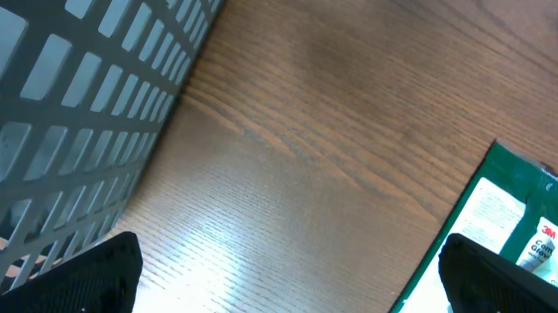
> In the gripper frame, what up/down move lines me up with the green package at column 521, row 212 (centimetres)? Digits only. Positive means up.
-13.8
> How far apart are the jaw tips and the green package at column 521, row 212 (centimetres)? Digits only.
33.2
